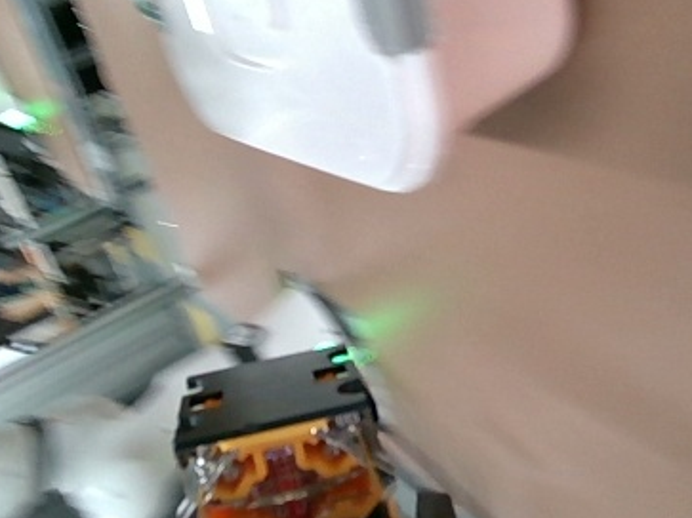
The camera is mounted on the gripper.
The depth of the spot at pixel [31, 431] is 35.1 inches.
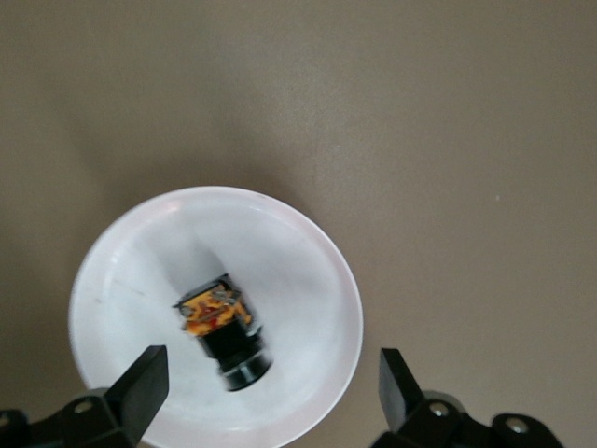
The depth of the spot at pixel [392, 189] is 9.4 inches.
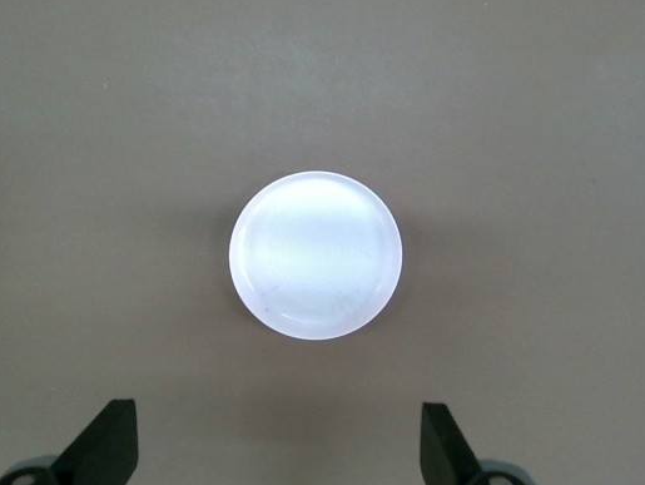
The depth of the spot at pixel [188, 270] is 21.0 inches.
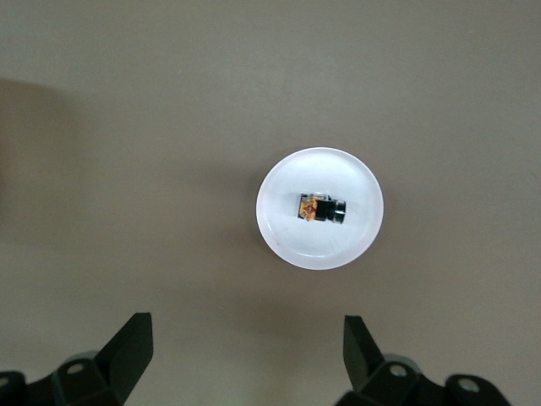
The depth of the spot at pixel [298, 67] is 17.8 inches.
